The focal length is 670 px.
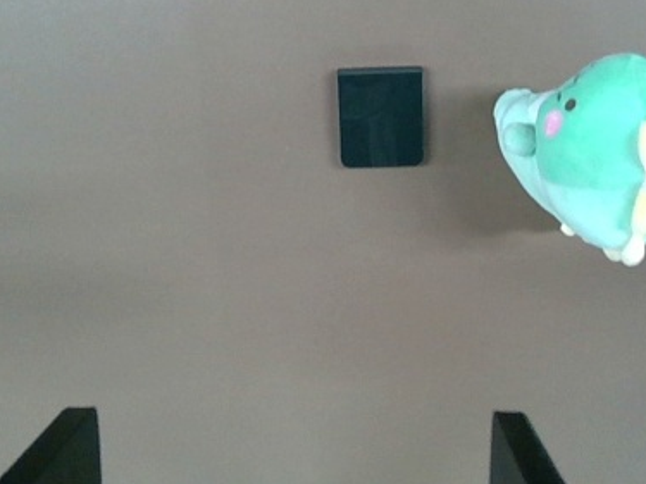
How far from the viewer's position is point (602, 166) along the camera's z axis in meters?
0.393

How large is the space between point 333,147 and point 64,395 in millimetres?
369

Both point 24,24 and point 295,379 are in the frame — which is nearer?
point 24,24

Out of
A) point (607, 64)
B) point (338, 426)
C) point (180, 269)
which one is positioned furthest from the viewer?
point (338, 426)

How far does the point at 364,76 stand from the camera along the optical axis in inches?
21.64

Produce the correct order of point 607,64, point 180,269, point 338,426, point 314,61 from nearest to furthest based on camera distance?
point 607,64 → point 314,61 → point 180,269 → point 338,426

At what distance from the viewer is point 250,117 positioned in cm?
57.6

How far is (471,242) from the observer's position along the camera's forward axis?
1.958 ft

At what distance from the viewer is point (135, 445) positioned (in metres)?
0.696

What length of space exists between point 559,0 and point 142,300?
1.501ft

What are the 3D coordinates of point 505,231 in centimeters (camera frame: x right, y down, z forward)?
(16.3, -1.0, 59.1)

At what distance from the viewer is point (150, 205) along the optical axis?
0.610 meters

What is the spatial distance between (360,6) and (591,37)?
0.193 m

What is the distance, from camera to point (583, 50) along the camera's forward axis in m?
0.534

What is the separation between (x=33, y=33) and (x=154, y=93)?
11.5 centimetres

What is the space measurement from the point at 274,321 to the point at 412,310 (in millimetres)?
129

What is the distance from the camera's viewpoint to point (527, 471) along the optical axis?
0.405 feet

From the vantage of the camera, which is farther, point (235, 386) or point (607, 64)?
point (235, 386)

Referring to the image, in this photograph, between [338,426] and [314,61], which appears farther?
[338,426]

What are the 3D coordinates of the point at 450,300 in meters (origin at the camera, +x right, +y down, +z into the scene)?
(0.117, 0.053, 0.617)

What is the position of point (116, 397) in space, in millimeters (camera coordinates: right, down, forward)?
(-204, 152, 679)

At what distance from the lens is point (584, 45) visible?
53.3 centimetres

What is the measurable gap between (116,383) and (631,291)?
49.7 cm
